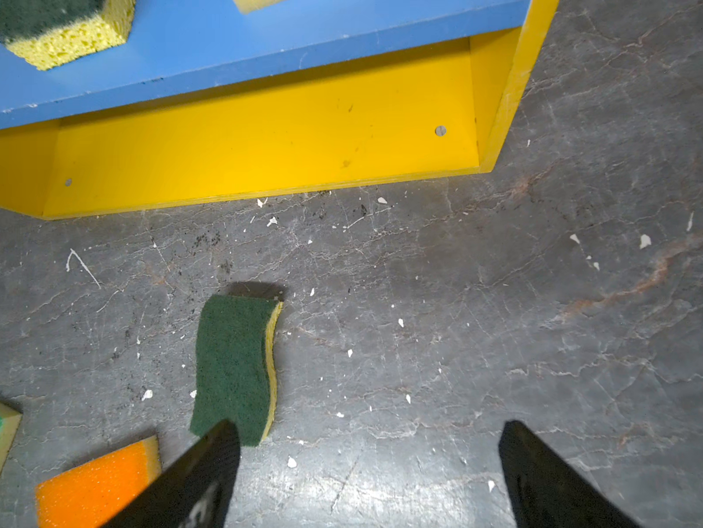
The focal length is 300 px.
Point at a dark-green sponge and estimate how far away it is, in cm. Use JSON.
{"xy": [235, 365], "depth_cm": 24.8}
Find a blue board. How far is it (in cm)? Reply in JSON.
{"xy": [197, 46], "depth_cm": 15.9}
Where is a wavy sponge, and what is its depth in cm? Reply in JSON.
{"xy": [50, 31], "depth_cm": 16.1}
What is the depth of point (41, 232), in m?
0.358
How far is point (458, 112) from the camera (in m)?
0.263
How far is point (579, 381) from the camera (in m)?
0.217
